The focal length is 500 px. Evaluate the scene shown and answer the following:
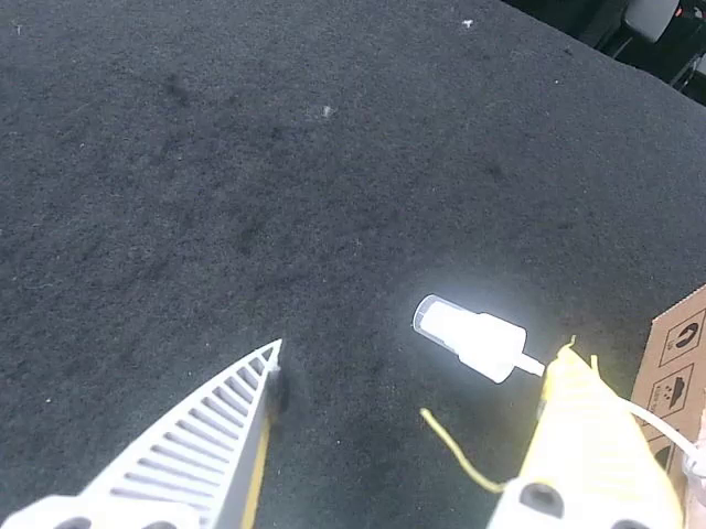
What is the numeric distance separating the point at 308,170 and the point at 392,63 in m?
0.11

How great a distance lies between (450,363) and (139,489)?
0.16 metres

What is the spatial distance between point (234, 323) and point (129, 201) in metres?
0.08

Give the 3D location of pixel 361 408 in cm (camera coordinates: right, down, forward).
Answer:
(0.8, 6.1, 20.2)

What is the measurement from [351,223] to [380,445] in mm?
106

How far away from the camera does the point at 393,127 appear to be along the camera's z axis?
0.29 metres

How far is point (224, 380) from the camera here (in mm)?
109

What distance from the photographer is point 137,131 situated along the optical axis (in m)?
0.26

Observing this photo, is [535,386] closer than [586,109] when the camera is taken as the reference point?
Yes

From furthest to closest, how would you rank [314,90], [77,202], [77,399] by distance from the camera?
[314,90] > [77,202] > [77,399]

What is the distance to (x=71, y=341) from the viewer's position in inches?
7.69

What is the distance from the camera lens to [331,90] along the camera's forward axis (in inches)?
11.76

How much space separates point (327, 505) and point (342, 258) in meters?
0.10

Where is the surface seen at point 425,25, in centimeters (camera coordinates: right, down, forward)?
(5.9, -16.3, 35.3)

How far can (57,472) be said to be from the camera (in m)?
0.17

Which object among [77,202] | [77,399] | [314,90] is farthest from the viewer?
[314,90]

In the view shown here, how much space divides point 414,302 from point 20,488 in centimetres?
16.5

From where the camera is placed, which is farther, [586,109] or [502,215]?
[586,109]

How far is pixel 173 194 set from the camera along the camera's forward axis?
0.24 metres

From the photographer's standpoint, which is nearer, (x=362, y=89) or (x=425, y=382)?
(x=425, y=382)

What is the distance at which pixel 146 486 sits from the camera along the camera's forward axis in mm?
79

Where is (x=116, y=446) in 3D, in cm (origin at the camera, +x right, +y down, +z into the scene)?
(-8.0, 6.7, 17.9)

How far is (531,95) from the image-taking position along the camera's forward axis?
33.4 cm
